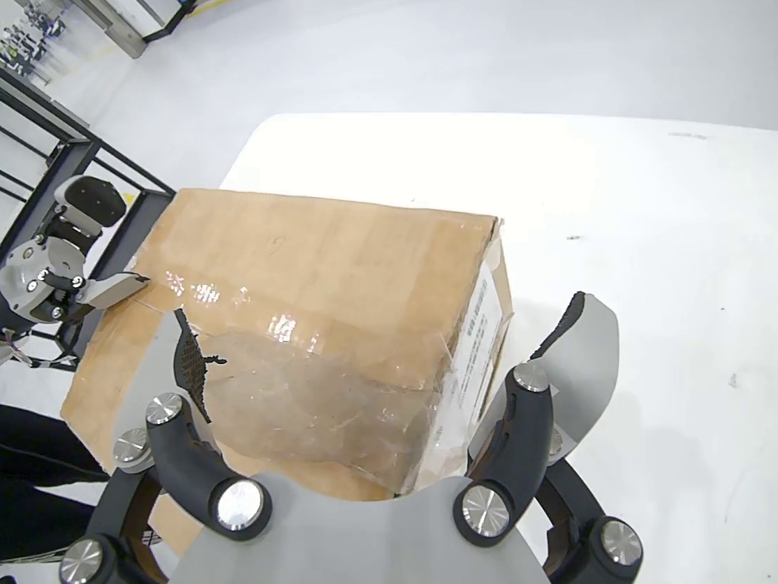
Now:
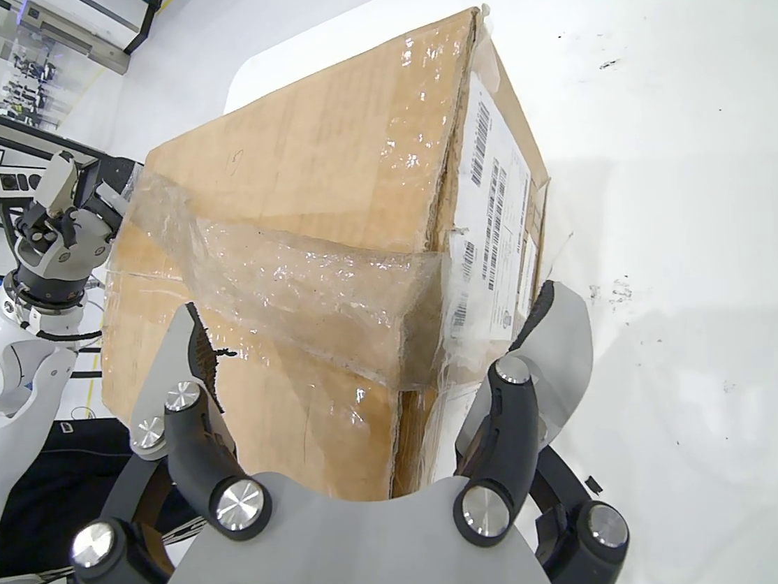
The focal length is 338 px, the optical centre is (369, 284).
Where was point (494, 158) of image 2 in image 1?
[483, 313]
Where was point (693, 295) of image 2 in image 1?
[600, 436]
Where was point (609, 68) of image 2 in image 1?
[573, 240]
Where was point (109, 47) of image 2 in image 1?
[129, 29]
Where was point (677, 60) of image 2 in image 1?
[623, 252]
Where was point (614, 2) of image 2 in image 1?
[588, 191]
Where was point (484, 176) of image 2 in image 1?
[474, 328]
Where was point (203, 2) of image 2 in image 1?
[236, 23]
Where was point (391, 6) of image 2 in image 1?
[419, 124]
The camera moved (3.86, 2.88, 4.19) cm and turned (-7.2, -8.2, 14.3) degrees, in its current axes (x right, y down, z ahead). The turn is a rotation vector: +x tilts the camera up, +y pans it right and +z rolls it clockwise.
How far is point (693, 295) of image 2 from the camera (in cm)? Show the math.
Match in image 1: (600, 436)
Lens distortion: too large to triangulate
Depth by eye ≈ 18.3 cm
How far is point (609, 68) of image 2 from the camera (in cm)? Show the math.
Match in image 1: (573, 240)
Lens distortion: too large to triangulate
Depth by eye ≈ 22.5 cm
